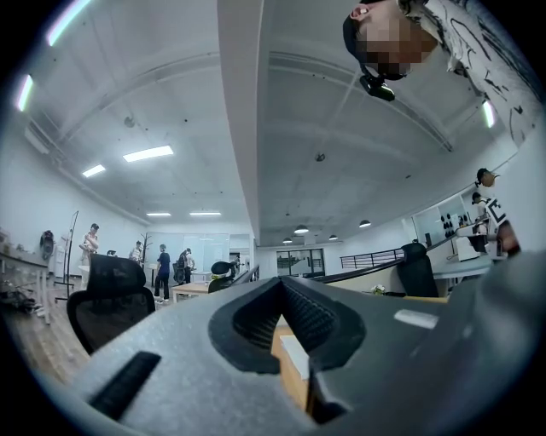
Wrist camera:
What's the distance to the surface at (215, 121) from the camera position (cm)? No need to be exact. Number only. 207
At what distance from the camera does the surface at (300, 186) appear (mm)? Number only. 4097
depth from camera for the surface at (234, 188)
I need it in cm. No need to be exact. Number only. 433
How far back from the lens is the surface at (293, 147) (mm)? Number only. 2728
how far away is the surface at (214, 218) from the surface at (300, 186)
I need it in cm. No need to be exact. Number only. 389
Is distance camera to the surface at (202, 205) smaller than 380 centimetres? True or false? false
